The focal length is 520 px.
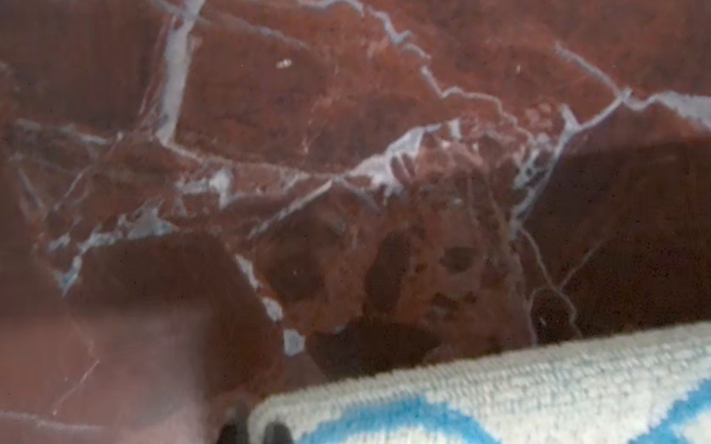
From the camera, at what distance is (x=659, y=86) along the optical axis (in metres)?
0.146

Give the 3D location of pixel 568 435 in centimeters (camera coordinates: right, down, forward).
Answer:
(3.8, 3.7, 11.3)

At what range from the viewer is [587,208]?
0.147 m

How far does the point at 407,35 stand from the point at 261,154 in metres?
0.043

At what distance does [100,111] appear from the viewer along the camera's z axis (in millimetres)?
105

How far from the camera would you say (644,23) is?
0.141 meters

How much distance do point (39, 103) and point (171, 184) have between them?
0.109ft

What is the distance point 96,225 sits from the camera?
0.361ft

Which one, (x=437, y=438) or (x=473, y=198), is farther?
(x=473, y=198)

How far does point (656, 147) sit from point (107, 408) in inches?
5.89

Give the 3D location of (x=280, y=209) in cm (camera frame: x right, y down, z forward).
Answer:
(-1.9, -0.3, 12.2)

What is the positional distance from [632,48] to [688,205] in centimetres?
4.2

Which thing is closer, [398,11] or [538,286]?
[398,11]

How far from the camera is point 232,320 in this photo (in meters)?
0.124

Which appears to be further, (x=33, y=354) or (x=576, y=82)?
(x=576, y=82)

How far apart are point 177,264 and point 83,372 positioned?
3.2 cm

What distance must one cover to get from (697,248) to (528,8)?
0.252ft

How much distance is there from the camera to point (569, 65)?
5.41 inches

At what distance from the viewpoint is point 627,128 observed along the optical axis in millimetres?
146

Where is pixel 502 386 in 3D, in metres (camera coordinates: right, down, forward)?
(0.025, 0.027, 0.107)

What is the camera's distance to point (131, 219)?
0.112 meters
